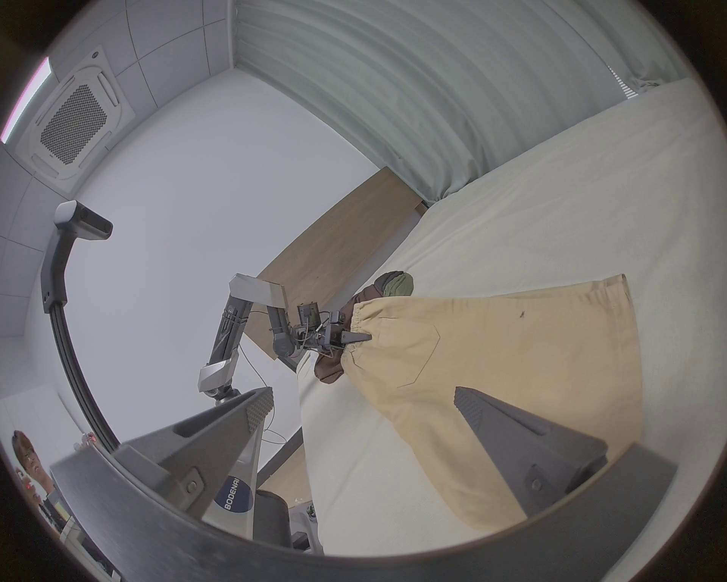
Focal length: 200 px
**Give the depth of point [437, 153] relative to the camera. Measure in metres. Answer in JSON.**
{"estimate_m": 1.039}

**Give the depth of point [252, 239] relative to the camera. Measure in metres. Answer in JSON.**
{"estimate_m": 1.070}

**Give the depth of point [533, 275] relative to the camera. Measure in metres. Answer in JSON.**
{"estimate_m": 0.251}

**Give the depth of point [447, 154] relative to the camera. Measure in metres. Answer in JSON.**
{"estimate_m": 1.004}

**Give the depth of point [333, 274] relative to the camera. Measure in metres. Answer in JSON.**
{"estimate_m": 1.149}

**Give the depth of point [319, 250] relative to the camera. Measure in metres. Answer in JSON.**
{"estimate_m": 1.144}

